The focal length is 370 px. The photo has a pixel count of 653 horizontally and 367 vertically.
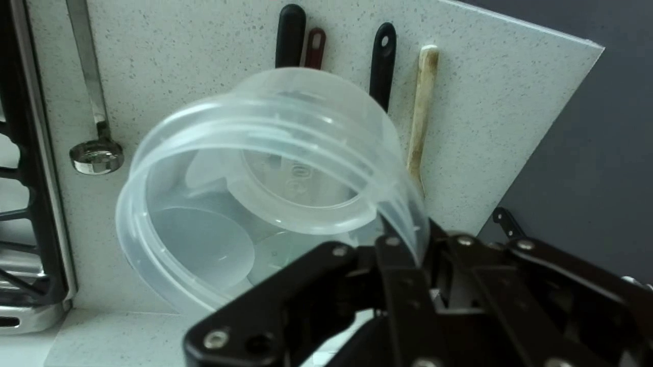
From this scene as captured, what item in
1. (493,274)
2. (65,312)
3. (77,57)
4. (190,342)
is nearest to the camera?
(190,342)

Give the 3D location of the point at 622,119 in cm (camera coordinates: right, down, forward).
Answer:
(34.2, -7.7, 43.7)

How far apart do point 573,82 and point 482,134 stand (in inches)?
5.15

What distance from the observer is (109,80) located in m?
0.434

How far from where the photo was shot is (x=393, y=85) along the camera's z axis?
0.474m

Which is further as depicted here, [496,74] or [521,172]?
[521,172]

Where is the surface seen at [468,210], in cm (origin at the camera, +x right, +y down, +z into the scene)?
(23.3, 4.3, 62.7)

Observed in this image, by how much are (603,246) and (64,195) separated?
697mm

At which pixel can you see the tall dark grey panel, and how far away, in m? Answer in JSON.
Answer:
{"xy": [587, 168], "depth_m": 0.471}

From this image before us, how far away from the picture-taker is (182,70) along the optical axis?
1.426 feet

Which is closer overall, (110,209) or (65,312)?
(110,209)

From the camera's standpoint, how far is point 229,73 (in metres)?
0.443

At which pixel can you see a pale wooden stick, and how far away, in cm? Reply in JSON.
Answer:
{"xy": [421, 110], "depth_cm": 48.3}

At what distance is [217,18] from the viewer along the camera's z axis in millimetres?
405

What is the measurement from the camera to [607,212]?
0.438 metres

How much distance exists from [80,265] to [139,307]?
0.131m

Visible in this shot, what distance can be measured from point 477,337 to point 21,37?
499 millimetres

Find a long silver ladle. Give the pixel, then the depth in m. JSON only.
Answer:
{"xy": [92, 76], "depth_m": 0.428}

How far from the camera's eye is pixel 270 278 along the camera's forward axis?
106 mm

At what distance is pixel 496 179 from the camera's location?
59.0 cm
